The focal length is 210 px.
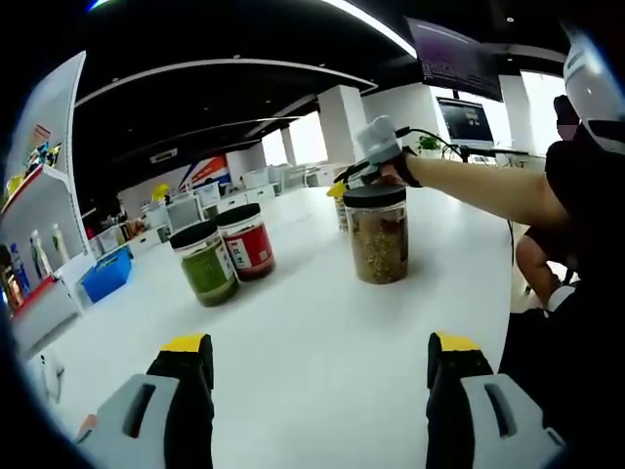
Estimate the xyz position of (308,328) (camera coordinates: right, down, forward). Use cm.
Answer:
(-1.4, 10.4, 22.2)

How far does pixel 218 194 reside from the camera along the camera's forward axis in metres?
2.20

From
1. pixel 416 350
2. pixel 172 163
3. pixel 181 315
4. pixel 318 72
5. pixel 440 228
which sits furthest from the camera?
pixel 172 163

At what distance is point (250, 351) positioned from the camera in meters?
0.20

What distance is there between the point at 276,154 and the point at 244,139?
1245 millimetres

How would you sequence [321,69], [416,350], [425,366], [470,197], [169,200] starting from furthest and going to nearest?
[321,69] → [169,200] → [470,197] → [416,350] → [425,366]

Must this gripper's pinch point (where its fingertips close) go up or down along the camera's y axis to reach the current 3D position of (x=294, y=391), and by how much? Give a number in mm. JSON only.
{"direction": "down", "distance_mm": 86}

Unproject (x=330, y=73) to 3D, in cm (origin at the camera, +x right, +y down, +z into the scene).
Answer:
(20.9, -321.9, 310.7)

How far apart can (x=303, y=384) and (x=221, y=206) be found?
2.42 metres

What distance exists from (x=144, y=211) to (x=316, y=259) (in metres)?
2.27

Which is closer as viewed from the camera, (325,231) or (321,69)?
(325,231)

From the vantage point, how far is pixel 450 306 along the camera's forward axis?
0.20 meters

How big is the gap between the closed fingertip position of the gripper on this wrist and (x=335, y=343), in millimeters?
94

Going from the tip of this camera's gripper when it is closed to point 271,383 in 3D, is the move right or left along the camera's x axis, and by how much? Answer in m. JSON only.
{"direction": "left", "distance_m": 0.043}

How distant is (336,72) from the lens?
9.741ft

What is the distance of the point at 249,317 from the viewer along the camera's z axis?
258 mm

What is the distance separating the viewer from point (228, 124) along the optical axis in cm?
431.2

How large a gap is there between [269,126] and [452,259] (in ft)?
21.38

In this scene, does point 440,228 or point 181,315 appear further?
point 440,228

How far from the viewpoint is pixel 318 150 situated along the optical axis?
5.15 m

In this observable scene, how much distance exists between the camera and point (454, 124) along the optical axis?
0.69 m

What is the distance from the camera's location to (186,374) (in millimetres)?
56

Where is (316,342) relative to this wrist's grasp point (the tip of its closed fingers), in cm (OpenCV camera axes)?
(-0.1, 6.1, 7.7)

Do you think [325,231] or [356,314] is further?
[325,231]

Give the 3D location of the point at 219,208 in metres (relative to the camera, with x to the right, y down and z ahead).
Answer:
(-1.185, -0.347, 2.215)

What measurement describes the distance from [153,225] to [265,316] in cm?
227.8

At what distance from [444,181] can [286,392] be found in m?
0.35
